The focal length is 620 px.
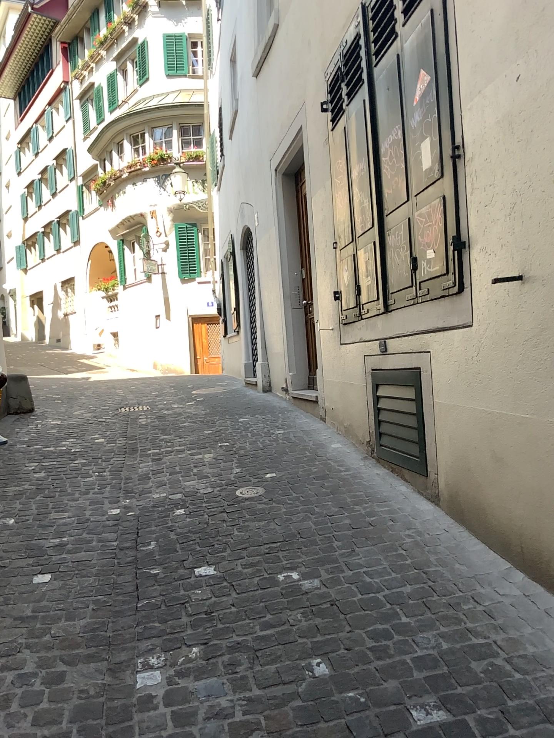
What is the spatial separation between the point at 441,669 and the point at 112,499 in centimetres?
253

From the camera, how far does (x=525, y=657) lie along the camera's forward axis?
81.9 inches

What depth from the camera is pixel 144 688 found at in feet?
6.79

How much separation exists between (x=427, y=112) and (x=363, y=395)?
213 cm

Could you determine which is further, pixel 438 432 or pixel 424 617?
pixel 438 432

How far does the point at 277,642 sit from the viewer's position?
2268mm

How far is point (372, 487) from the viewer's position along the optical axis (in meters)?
3.87

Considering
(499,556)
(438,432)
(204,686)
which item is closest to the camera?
(204,686)

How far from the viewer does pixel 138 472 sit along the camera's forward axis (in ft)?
14.9

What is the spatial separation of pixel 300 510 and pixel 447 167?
201 centimetres

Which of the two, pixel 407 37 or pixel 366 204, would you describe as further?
pixel 366 204

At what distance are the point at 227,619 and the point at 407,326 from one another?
2.03 meters

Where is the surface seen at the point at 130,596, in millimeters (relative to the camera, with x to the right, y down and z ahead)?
(-647, 1005, 2686)

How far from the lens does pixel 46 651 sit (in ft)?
7.54

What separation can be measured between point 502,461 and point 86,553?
2081 millimetres

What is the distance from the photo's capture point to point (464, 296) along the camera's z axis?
295 centimetres

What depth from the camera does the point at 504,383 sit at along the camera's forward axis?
104 inches

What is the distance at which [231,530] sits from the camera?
11.0 feet

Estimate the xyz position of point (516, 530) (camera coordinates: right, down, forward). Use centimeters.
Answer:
(103, 71, 265)

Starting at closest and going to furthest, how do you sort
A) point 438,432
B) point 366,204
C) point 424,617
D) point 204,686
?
point 204,686
point 424,617
point 438,432
point 366,204

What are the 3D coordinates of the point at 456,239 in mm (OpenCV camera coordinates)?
(859, -617, 2973)

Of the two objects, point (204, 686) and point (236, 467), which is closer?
point (204, 686)

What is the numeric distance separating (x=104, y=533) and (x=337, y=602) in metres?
1.50
